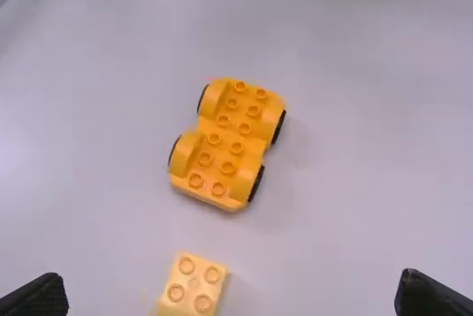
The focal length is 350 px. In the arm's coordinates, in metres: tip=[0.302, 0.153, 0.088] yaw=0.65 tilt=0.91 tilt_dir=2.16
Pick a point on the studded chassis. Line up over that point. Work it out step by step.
Studded chassis: at (227, 143)
Where the gripper would land: (216, 311)
Offset right in the image: about 0.006 m
Offset up in the image: about 0.104 m
Image right, in the arm's axes = (cos(yaw), sin(yaw)) = (cos(0.65), sin(0.65)) = (0.796, 0.605)
Image up, in the arm's axes = (-sin(yaw), cos(yaw)) = (-0.605, 0.796)
Move = offset right * image right + offset up * image up = 0.006 * (0.796, 0.605) + 0.104 * (-0.605, 0.796) = (-0.058, 0.086) m
New position = tip + move = (0.302, 0.153) + (-0.058, 0.086) = (0.244, 0.239) m
Length of the move = sqrt((-0.058)^2 + 0.086^2) = 0.104 m
Lined up to begin with (within 0.02 m)? 0.104 >= 0.02, so no
